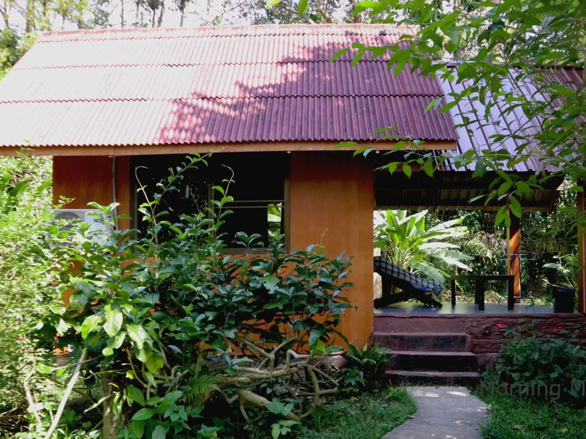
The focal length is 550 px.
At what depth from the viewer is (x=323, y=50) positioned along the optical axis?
8.28 m

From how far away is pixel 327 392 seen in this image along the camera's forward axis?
533 centimetres

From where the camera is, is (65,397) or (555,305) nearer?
(65,397)

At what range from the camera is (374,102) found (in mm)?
6941

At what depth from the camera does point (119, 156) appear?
7111mm

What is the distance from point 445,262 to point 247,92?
326 inches

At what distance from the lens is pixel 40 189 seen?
185 inches

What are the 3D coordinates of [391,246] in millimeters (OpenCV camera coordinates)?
(2201, 598, 12194)

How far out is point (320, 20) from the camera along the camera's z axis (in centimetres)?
1851

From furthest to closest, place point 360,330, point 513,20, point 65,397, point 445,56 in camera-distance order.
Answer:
point 445,56
point 360,330
point 65,397
point 513,20

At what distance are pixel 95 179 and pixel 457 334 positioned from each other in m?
5.05

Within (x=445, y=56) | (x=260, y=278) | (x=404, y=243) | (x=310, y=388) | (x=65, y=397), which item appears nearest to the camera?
(x=65, y=397)

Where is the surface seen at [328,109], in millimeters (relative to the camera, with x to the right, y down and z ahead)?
(440, -1344, 6717)

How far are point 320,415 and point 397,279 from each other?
427 cm

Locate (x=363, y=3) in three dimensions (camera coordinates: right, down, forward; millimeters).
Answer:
(357, -1091, 2759)

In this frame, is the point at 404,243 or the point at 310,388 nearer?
the point at 310,388

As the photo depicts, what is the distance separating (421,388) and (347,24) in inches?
229

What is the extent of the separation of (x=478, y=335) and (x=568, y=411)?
179cm

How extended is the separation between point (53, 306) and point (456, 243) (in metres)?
12.0

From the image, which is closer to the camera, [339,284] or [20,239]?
[20,239]

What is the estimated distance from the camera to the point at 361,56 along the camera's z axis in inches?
121

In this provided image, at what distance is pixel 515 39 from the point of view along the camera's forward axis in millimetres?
3426

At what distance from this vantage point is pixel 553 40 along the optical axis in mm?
3314
